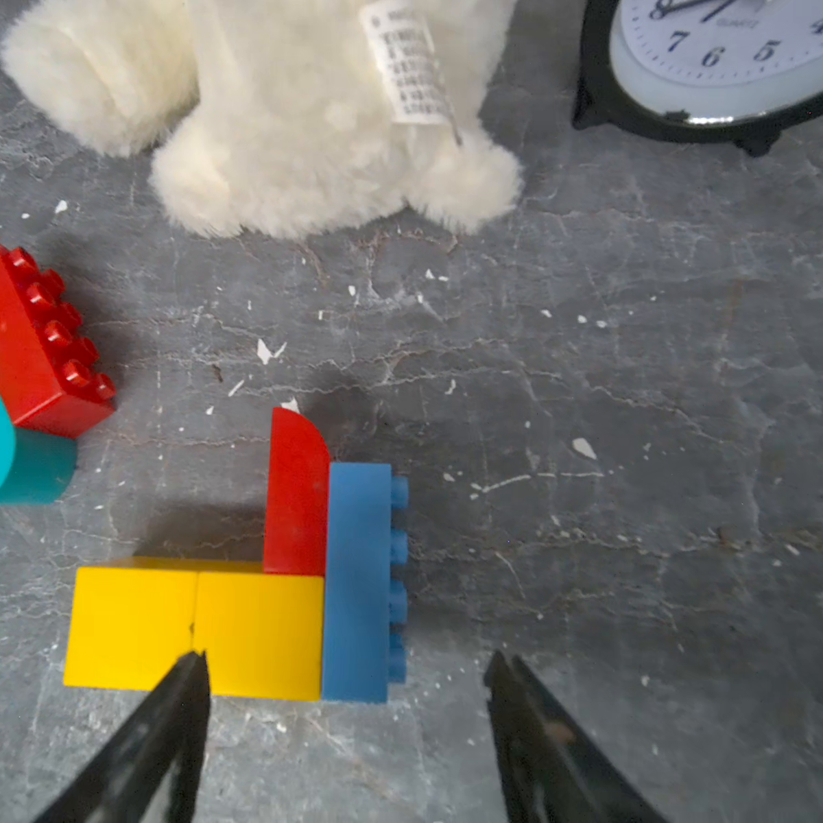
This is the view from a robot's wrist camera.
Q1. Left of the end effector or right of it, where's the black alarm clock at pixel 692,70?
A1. Pretty sure it's right.

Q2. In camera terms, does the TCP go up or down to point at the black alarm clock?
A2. That's a move up.

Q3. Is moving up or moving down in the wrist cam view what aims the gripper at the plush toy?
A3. Go up.

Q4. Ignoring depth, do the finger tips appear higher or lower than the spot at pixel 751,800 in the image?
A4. The finger tips are higher in the image.

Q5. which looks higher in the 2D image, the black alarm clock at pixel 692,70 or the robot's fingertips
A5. In the 2D image, the black alarm clock at pixel 692,70 appears higher than the robot's fingertips.

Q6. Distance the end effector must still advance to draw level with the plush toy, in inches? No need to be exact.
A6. The plush toy is 3 inches ahead.

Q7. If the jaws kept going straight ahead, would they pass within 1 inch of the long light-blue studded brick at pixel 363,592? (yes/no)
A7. yes

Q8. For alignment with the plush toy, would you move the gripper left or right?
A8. That's left.

